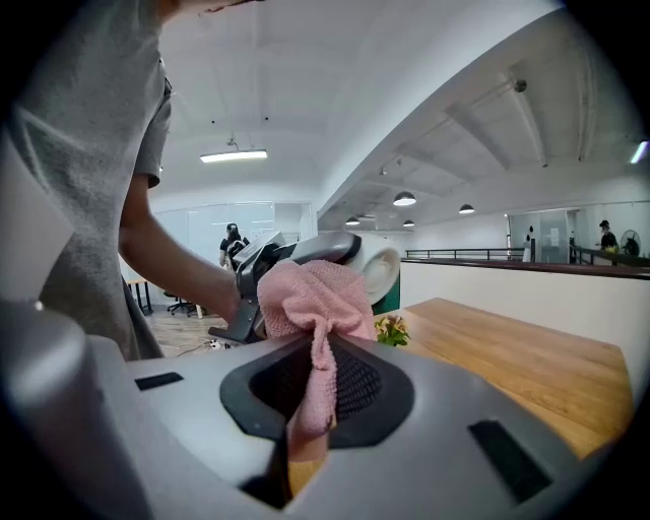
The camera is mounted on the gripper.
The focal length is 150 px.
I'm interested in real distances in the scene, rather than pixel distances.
| point-to-point distance the point at (218, 154)–the point at (316, 204) | 2.38 metres |
| farther of the point at (448, 161) and the point at (313, 374) | the point at (448, 161) |
| front-most of the point at (379, 216), the point at (351, 129) | the point at (351, 129) |
| the point at (316, 204) depth (from camera) | 3.74 metres |
| true distance the point at (379, 216) to the point at (351, 129) | 4.40 metres |
